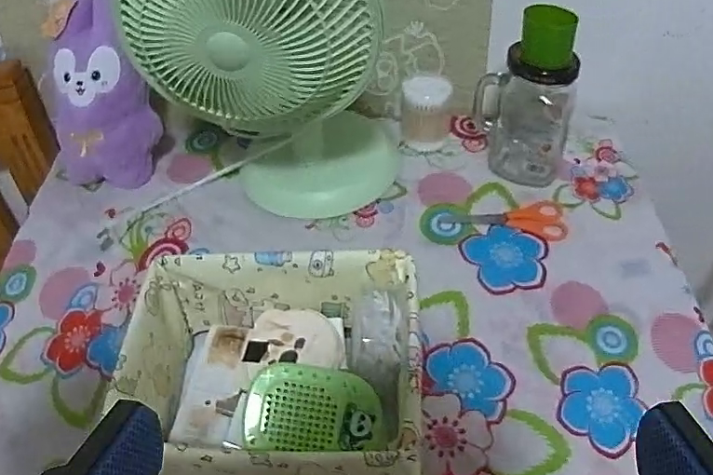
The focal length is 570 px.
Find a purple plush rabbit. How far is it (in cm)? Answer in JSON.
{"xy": [100, 96], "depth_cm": 53.5}
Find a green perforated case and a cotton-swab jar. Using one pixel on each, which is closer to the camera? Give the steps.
Green perforated case: at (310, 408), depth ≈ 36.2 cm
Cotton-swab jar: at (426, 115), depth ≈ 60.5 cm
Depths: 36.2 < 60.5
Closer: green perforated case
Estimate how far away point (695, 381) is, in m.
0.434
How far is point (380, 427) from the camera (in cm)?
36.8
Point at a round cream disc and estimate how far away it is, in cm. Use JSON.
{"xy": [301, 329], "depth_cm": 41.0}
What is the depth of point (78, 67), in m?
0.524
